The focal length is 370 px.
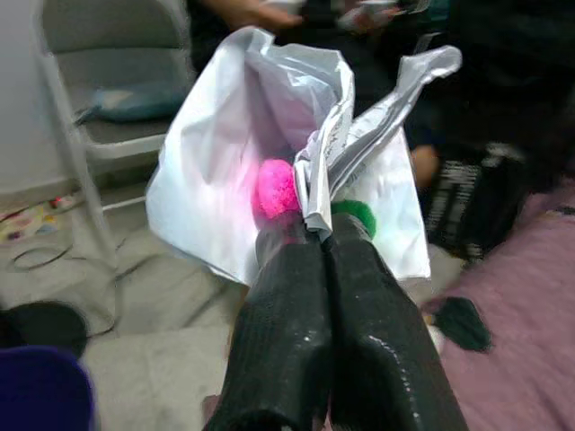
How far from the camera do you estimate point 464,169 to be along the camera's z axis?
1032 mm

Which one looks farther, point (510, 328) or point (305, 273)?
point (510, 328)

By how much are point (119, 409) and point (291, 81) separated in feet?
2.958

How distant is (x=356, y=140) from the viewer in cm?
10.3

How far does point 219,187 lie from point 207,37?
79.7 cm

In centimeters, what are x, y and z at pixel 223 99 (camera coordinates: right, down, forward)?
(-2.3, -4.1, 13.0)

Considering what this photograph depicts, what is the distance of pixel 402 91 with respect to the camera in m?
0.096

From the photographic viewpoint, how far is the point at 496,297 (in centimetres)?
51.4

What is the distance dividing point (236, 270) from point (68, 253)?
120.4 centimetres

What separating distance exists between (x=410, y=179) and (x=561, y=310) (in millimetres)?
522

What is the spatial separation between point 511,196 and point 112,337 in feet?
3.677

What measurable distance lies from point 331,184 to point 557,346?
20.01 inches

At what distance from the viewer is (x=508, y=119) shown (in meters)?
0.916

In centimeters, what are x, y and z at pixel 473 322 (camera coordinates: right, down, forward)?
(24.2, 13.9, 46.9)

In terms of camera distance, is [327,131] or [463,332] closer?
[327,131]

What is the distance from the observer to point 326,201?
0.081m

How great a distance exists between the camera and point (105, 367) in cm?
85.3

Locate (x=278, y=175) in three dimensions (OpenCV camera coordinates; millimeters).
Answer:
(-3, -12, 113)

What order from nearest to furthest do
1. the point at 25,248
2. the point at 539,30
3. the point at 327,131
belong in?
1. the point at 327,131
2. the point at 539,30
3. the point at 25,248

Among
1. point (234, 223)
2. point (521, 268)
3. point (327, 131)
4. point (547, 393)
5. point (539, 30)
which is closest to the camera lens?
point (327, 131)

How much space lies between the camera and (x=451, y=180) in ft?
3.480

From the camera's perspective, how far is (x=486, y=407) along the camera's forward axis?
367 millimetres

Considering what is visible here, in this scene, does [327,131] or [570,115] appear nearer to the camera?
[327,131]
